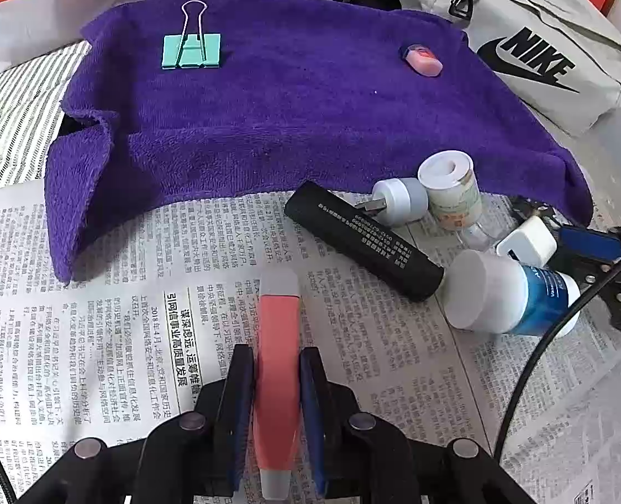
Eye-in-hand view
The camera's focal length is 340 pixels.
- pixel (68, 133) z-depth (meters): 0.114
- pixel (367, 395) range from camera (meters): 0.124
- range to the pink tube at (277, 373) (meters): 0.109
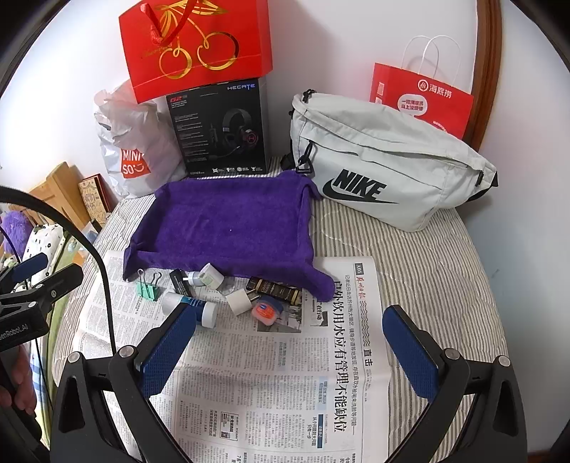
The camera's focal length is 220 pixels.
- the red paper bag at (420, 100) z-depth (meters): 0.320
- the newspaper at (285, 374) range from camera (meters): 0.234
- range to the orange tin at (267, 311) (meters): 0.278
